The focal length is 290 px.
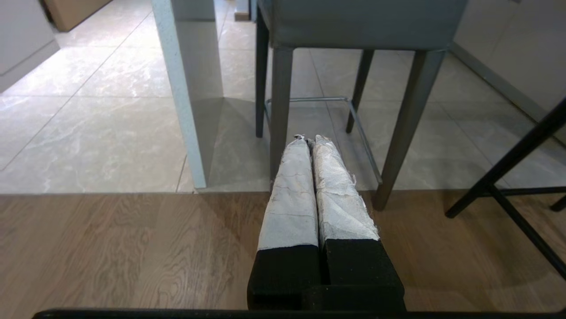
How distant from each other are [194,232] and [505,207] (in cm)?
88.5

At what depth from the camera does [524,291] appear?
79.6 centimetres

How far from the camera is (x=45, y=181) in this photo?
0.973m

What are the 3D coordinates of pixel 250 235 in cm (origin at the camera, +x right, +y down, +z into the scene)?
(-10.1, 21.8, 87.0)

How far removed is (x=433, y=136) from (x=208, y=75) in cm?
99.9

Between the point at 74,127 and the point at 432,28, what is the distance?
1338 mm

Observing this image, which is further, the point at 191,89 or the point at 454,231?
the point at 454,231

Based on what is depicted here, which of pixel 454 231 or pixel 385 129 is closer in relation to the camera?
pixel 454 231

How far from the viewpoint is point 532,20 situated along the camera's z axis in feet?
4.474

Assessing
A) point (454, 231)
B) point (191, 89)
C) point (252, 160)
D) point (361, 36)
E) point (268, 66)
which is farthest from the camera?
point (268, 66)

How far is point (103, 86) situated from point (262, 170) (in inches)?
39.81

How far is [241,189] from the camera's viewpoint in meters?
0.997

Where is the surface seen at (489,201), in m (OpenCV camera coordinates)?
(0.742, 0.139, 1.023)

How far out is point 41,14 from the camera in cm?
158.2

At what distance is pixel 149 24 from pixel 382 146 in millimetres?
1970

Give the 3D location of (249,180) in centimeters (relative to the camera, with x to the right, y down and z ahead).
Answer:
(-12.4, 6.3, 102.7)

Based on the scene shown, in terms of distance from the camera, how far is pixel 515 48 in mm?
1458

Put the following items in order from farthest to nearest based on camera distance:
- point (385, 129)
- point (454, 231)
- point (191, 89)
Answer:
point (385, 129)
point (454, 231)
point (191, 89)

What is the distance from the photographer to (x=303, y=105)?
141.1 cm

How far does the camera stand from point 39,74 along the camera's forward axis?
58.63 inches

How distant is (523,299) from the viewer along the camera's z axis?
780 millimetres

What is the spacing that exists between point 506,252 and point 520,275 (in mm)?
73

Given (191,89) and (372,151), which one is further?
(372,151)
